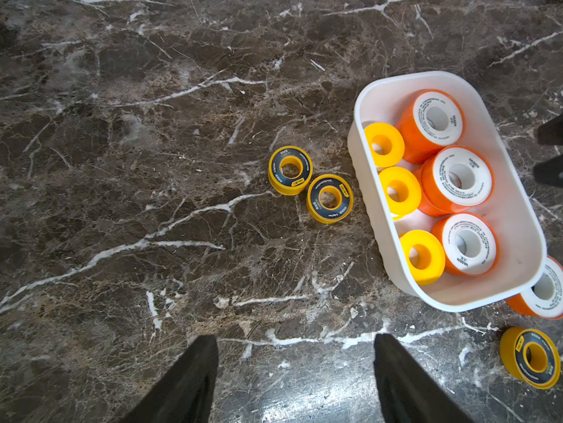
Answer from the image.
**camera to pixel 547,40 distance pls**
About 38.9 centimeters.

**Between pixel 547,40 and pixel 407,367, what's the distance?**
Somewhere around 62.6 centimeters.

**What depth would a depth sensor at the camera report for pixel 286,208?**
Approximately 29.6 centimeters.

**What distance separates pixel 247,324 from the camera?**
That's 26.3 centimeters.

